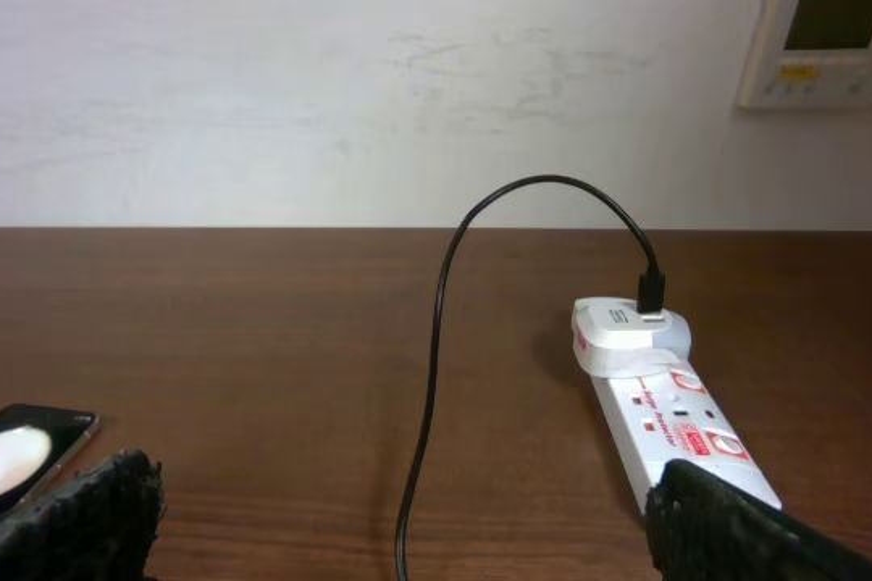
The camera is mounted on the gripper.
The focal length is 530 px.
Left of the end effector or right of it, where's the white adapter?
=> Right
For the phone, what's the left/right correction for the gripper? I need it in cm.
=> 24.2 cm to the left
What depth would a depth sensor at the camera report for the phone? I need it in cm.
=> 31.0 cm
How much reach is still needed along the approach axis to get level with the white adapter? I need it in cm.
=> 17.7 cm
